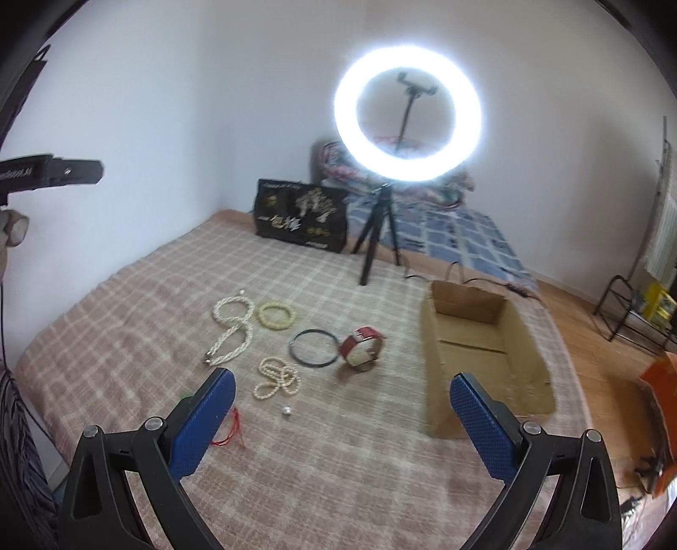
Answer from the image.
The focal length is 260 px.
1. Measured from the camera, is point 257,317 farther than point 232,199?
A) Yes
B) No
B) No
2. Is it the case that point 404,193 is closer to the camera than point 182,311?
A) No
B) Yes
A) No
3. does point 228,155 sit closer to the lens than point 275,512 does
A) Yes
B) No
B) No
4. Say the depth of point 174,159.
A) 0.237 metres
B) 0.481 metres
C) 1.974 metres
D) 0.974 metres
B) 0.481 metres
